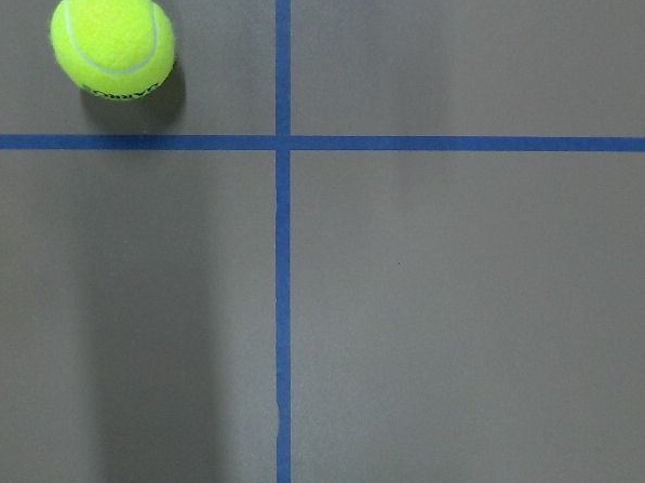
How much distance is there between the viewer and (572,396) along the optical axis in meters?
0.366

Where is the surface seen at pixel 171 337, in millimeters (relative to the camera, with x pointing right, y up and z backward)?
(-105, -67, -347)

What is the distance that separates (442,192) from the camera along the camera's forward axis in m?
0.350

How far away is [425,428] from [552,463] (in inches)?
3.93

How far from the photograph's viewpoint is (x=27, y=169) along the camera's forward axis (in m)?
0.334

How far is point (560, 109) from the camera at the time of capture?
13.79 inches

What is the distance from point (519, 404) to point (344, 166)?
0.702 feet

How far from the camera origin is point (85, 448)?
0.349m

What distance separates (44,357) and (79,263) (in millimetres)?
70

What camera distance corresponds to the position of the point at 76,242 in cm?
33.9

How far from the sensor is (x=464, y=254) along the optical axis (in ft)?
1.161

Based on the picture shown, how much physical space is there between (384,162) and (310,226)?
0.222 feet

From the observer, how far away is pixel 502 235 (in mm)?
354

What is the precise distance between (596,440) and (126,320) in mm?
351

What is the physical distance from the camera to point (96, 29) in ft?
0.886

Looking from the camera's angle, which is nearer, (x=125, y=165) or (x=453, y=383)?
(x=125, y=165)

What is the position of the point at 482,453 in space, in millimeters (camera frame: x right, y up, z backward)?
(116, -154, -365)

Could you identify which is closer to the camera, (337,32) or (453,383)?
(337,32)

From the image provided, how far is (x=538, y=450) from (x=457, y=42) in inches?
11.76

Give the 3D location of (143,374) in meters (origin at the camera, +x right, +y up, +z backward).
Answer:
(-0.125, -0.092, -0.347)
